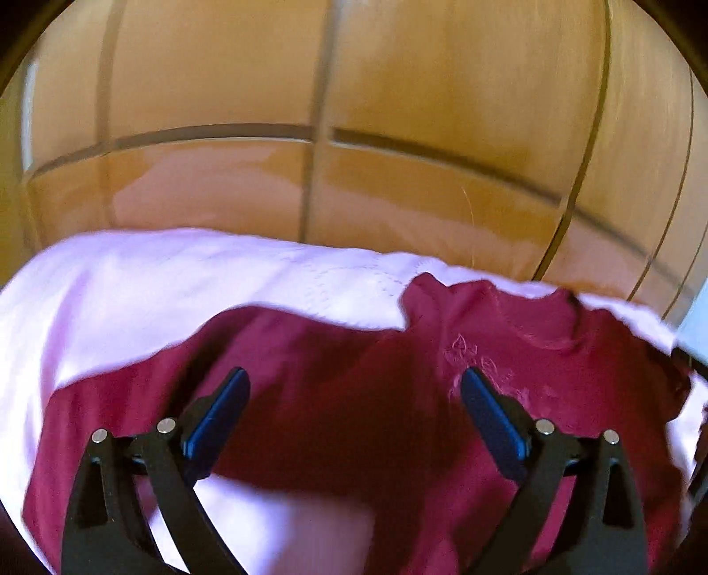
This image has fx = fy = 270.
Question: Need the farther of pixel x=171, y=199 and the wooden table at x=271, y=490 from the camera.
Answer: no wooden table in this image

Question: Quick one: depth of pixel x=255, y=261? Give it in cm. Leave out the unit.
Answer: 30.8

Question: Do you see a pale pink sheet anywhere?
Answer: yes

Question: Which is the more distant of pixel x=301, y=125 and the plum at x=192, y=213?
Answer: no plum in this image

